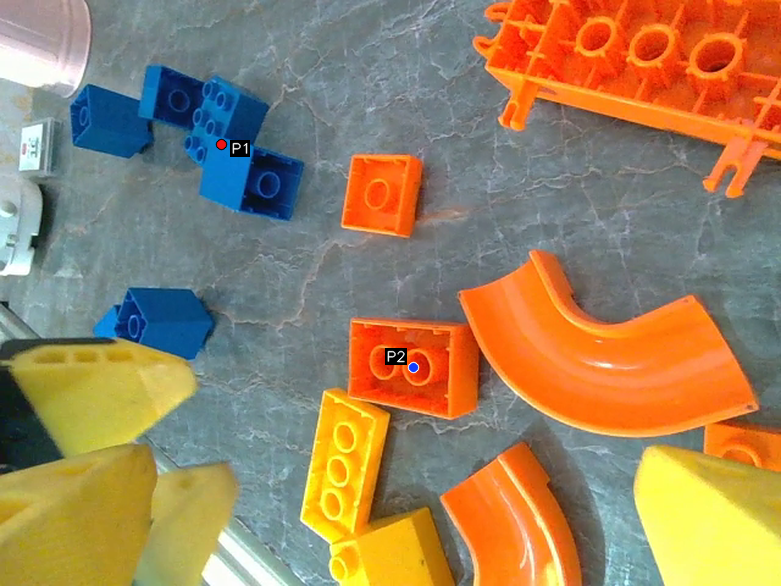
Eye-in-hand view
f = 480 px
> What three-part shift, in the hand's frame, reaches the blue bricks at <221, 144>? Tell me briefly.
The fingertips need to go 8.7 cm to the left, 3.4 cm up and 17.4 cm forward.
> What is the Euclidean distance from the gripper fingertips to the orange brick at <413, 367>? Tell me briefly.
It measures 8.3 cm.
